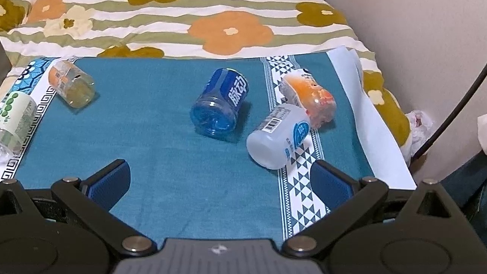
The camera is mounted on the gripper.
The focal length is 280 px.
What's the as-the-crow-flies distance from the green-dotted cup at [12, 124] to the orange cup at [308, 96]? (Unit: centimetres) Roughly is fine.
They're about 45 centimetres apart.
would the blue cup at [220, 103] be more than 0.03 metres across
yes
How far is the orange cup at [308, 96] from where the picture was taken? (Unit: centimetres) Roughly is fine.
40 centimetres from the camera.
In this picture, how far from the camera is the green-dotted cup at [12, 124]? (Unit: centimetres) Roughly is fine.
35 centimetres from the camera.
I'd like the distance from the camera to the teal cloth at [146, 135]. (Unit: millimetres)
Roughly 410 millimetres from the viewpoint.
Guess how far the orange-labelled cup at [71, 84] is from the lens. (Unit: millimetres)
Looks like 411 millimetres.
